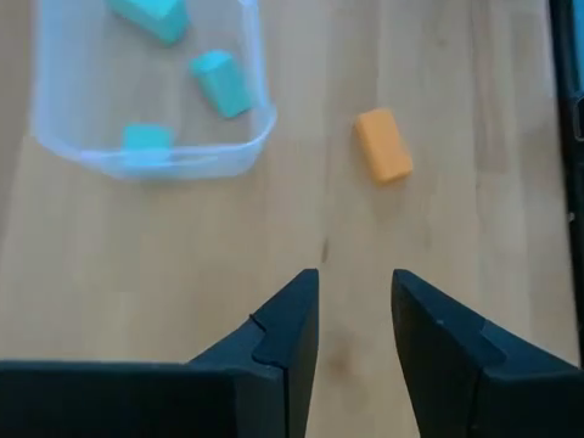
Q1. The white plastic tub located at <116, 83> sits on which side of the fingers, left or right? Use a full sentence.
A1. Horizontally, the white plastic tub located at <116, 83> is offset from the gripper to the left.

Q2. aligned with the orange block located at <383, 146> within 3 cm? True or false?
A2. false

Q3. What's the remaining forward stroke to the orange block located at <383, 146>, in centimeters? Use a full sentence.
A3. Only counting the approach direction, the orange block located at <383, 146> is forward of the fingertip plane by 24.6 cm.

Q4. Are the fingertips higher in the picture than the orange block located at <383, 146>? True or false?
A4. False.

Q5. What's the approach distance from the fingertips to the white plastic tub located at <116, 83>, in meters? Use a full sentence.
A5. The remaining forward travel before the fingers are even with the white plastic tub located at <116, 83> is 0.243 m.

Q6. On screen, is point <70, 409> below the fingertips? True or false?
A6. True.

